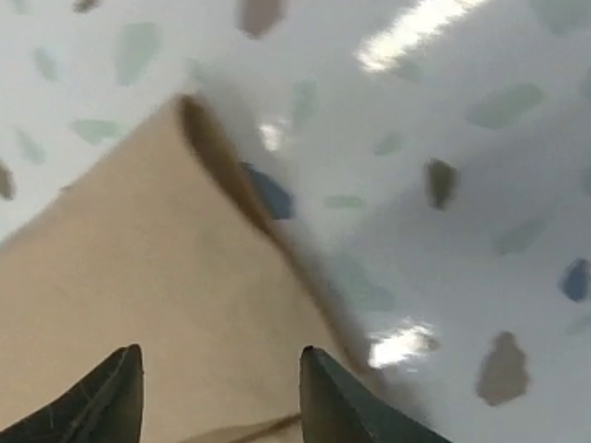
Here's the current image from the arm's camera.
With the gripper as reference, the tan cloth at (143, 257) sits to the left.
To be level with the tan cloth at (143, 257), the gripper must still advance 62 millimetres.
